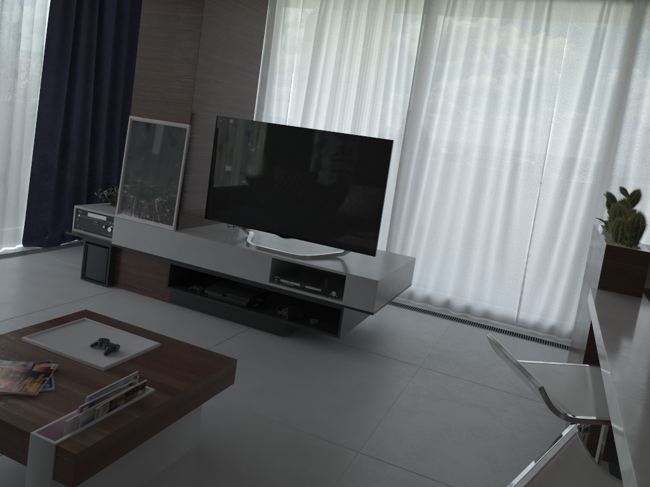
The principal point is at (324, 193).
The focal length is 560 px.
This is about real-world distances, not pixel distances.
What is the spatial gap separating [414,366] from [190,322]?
1386 mm

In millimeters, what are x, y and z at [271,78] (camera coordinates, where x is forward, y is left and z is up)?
(5056, 478, 1040)

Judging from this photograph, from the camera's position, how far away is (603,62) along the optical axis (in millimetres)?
4044

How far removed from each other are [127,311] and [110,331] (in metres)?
1.29

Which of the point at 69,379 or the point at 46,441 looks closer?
the point at 46,441

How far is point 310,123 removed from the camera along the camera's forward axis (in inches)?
196

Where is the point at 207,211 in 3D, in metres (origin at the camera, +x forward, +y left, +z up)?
(3.80, 0.79, -0.12)

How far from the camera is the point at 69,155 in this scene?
15.9 ft

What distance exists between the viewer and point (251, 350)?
3.17 m

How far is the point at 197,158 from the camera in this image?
3.79 meters

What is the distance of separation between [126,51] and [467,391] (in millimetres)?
4180

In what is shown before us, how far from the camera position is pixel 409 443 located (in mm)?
2426

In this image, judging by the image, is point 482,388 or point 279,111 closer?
point 482,388

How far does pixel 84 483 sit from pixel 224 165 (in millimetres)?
2336

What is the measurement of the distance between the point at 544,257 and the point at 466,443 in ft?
6.82

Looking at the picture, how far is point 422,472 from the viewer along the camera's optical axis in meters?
2.22

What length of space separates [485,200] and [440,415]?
209 centimetres

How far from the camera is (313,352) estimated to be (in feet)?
10.7

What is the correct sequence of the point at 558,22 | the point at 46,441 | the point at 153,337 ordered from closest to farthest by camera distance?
the point at 46,441 → the point at 153,337 → the point at 558,22

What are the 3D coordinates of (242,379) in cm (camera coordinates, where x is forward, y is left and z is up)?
(280, 41, -93)

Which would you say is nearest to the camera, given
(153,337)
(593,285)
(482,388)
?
(153,337)

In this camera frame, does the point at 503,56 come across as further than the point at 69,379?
Yes

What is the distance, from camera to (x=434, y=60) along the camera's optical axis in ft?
14.8
